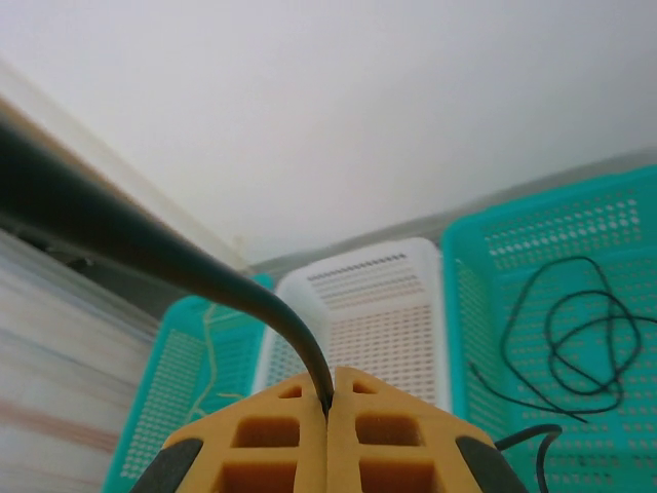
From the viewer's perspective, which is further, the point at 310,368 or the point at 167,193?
the point at 167,193

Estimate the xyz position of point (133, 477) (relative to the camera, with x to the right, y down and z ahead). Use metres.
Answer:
(-0.300, 0.364, 0.626)

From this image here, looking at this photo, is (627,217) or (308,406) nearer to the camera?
(308,406)

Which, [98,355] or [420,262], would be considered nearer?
[420,262]

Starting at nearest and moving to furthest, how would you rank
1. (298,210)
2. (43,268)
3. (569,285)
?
1. (569,285)
2. (298,210)
3. (43,268)

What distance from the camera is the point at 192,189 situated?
27.32 inches

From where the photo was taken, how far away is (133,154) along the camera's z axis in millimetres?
646

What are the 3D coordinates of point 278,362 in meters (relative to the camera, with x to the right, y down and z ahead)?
(-0.069, 0.171, 0.585)

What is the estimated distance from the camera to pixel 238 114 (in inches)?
21.78

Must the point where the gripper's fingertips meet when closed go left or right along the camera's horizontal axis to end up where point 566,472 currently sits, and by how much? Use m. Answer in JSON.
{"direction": "right", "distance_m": 0.239}

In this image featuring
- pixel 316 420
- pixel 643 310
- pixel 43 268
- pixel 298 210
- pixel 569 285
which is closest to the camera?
pixel 316 420

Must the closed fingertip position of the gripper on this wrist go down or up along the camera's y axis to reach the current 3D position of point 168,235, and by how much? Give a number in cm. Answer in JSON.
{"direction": "up", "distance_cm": 3.5}

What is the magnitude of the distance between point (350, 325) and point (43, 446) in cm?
60.9

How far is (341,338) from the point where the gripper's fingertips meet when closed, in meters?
0.56

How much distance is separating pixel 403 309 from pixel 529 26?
39.2 cm

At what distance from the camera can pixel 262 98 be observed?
1.730ft

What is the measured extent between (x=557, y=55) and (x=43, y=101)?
2.231 feet

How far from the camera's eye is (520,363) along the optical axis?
0.48 meters

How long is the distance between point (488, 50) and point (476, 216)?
0.19 m

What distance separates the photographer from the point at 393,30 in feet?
1.44

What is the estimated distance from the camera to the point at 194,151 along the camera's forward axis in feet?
2.03

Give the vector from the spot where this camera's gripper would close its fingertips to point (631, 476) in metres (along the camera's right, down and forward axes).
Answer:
(0.284, 0.182, 0.281)

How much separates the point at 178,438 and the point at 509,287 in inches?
21.82

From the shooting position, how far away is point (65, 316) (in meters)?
0.82

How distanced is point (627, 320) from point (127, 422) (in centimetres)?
72.0

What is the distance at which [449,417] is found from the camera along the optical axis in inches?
2.77

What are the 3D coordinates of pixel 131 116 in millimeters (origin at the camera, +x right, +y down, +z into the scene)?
(-282, -185, 583)
